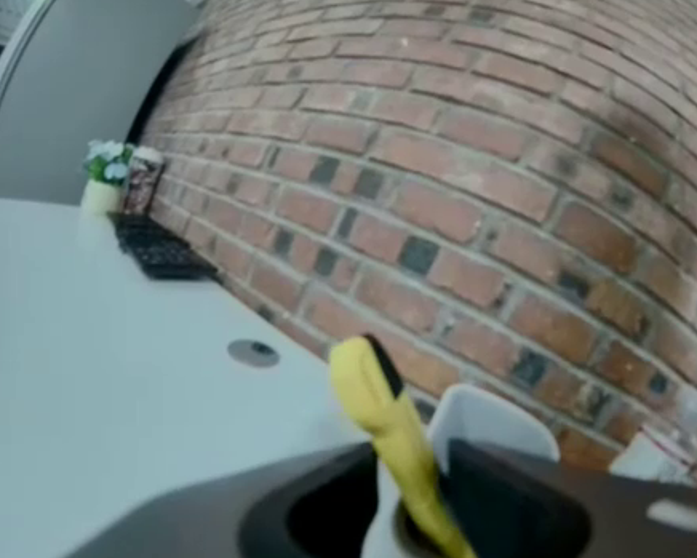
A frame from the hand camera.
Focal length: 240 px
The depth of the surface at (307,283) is 34.1 cm.
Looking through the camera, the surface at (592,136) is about 18.2 cm away.
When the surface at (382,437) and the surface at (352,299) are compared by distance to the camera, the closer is the surface at (382,437).
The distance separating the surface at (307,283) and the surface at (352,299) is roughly 7.2 cm.
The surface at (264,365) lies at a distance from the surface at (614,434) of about 42.3 cm.
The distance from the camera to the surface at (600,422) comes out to 14.8 cm.
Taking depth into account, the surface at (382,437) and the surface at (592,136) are 37.6 cm apart.
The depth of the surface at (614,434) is 13.5 cm.
